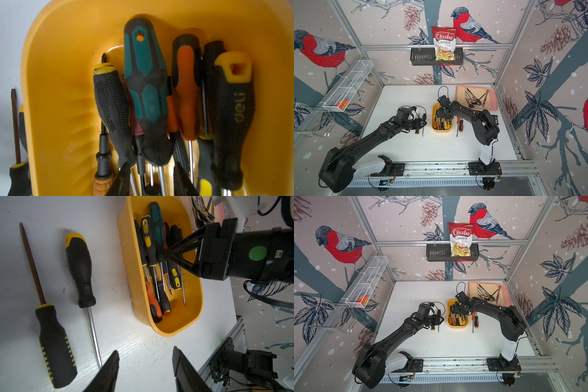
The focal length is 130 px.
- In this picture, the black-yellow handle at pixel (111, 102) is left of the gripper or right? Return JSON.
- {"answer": "left"}
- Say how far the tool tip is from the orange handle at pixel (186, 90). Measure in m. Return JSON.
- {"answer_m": 0.062}
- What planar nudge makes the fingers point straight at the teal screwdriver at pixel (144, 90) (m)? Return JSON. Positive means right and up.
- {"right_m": -0.004, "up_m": 0.048}
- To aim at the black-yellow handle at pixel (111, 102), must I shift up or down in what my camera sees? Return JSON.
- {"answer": "up"}
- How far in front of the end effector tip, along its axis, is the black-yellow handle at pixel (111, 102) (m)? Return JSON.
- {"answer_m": 0.025}
